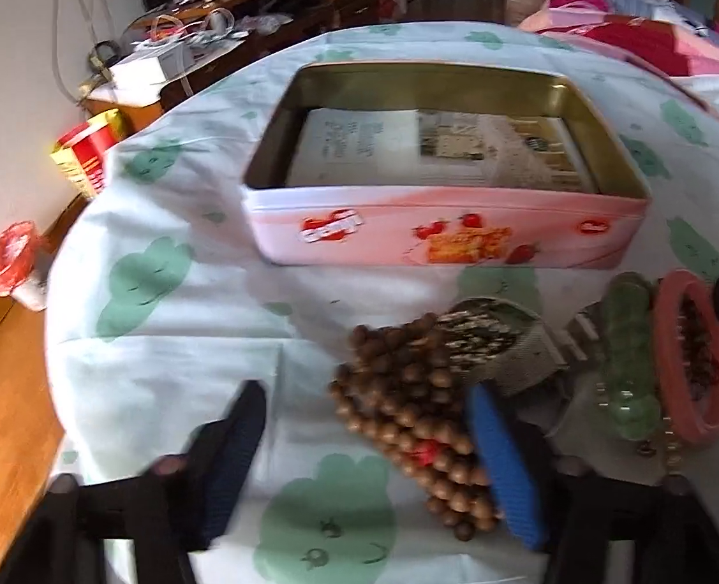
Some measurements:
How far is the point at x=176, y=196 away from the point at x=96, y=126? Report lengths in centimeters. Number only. 111.7
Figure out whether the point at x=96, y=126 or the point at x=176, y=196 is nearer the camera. point at x=176, y=196
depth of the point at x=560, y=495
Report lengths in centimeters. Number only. 6.6
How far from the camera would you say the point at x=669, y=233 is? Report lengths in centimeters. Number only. 18.7
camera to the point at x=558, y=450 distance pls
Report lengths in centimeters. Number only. 12.6
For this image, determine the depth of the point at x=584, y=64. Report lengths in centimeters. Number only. 32.8
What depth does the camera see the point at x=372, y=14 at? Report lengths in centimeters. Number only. 163.9
